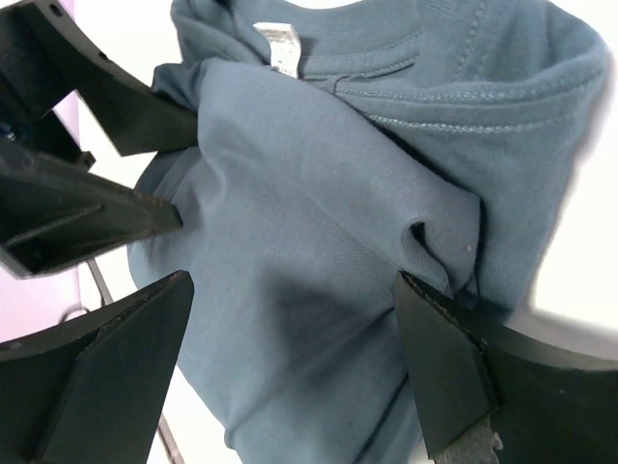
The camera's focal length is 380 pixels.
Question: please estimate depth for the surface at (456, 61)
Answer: It's roughly 12.5 cm from the lens.

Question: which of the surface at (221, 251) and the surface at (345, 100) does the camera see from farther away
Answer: the surface at (221, 251)

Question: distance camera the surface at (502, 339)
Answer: Estimated at 8.2 cm.

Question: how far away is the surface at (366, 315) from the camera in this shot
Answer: Roughly 15.3 cm from the viewpoint.

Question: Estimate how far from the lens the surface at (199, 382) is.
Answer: About 20.9 cm.

